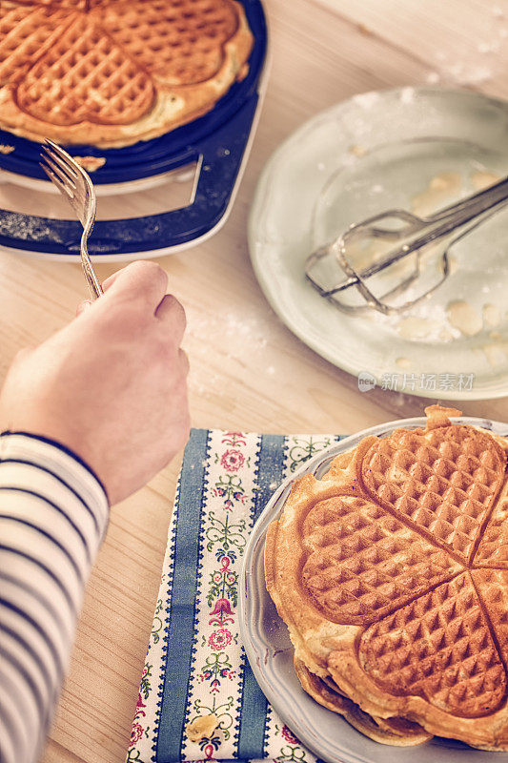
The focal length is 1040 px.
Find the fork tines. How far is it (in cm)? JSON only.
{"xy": [59, 167], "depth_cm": 61.0}
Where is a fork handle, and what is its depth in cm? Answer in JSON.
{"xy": [90, 270], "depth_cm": 57.1}
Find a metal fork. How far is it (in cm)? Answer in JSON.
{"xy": [75, 197], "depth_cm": 60.4}
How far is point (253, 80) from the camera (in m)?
0.682
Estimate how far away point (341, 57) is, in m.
0.783
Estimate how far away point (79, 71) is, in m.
0.689
